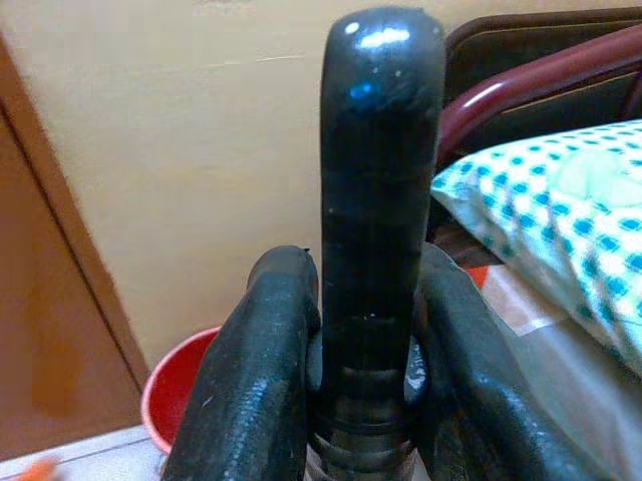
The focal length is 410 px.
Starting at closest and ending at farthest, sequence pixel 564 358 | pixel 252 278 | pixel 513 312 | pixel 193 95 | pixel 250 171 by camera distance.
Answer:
pixel 252 278
pixel 564 358
pixel 513 312
pixel 193 95
pixel 250 171

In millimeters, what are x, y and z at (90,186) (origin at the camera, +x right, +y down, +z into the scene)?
(-328, -67, 580)

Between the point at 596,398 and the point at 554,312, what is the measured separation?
0.085 metres

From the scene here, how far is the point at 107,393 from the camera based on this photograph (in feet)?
2.717

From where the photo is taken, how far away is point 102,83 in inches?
20.03

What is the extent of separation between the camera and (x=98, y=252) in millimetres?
642

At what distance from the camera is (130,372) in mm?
810

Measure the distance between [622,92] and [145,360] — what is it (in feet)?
3.008

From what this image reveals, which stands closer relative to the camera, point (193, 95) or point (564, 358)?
point (564, 358)

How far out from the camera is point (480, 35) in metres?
0.569

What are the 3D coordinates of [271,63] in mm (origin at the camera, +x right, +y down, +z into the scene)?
(-66, -227, 544)

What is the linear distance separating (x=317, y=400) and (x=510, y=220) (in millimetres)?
427

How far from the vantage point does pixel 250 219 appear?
0.675m

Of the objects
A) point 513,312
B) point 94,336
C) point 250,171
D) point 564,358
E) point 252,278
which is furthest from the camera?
point 94,336

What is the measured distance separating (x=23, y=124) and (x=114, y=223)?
0.575ft

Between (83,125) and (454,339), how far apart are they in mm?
594

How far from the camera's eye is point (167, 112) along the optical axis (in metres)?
0.547

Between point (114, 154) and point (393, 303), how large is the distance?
1.953 ft

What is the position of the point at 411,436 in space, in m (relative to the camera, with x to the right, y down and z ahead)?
(0.016, 0.036, 0.072)

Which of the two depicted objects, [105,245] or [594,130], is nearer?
[594,130]

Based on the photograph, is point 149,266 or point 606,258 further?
point 149,266

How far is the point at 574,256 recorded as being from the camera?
0.373m

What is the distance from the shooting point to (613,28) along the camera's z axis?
2.072 ft
